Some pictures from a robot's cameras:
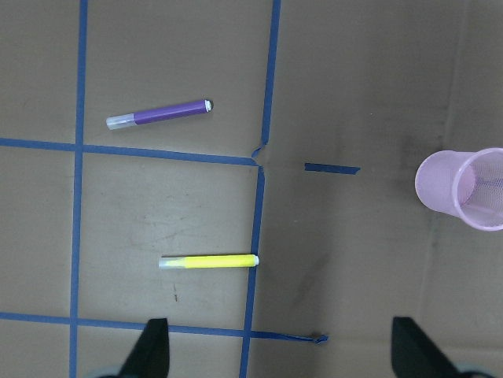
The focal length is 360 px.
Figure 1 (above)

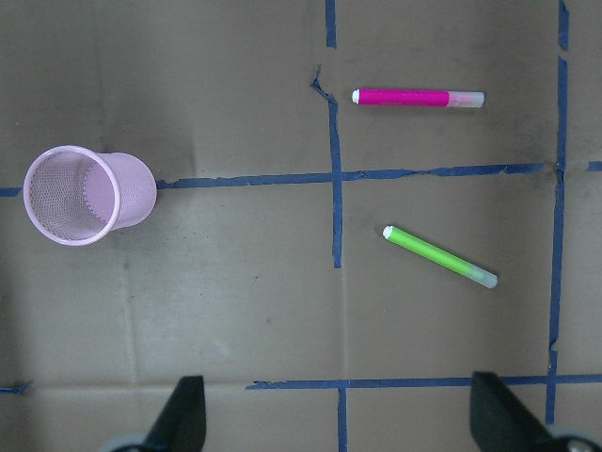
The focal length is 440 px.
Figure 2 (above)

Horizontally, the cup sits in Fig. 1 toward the right.
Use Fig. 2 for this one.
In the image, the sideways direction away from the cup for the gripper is right.
